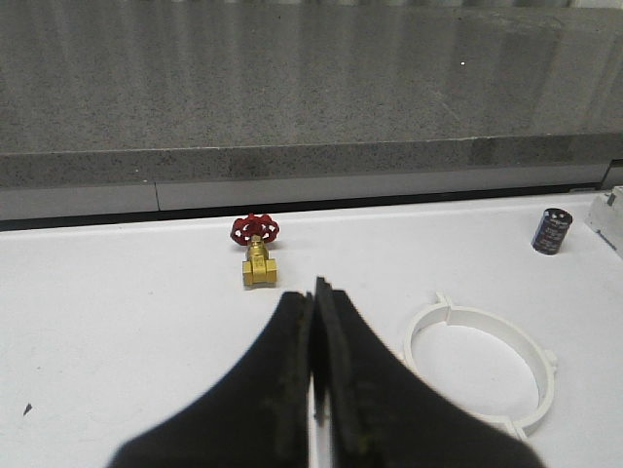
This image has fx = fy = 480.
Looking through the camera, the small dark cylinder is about 51.3 centimeters away.
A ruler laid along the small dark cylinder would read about 5.2 centimeters.
